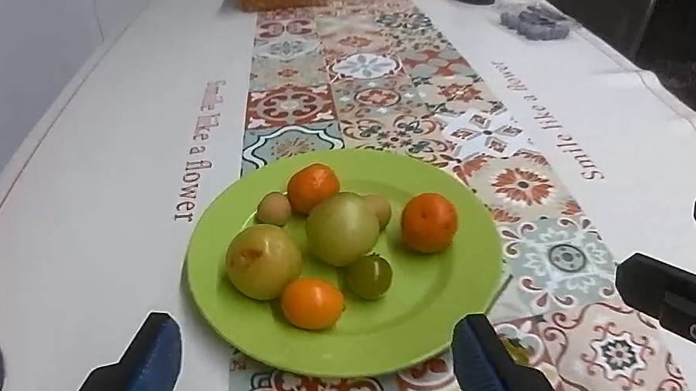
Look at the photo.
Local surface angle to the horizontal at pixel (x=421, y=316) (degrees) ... 21
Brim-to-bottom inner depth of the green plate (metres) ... 0.016
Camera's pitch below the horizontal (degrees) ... 39
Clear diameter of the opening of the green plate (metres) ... 0.198
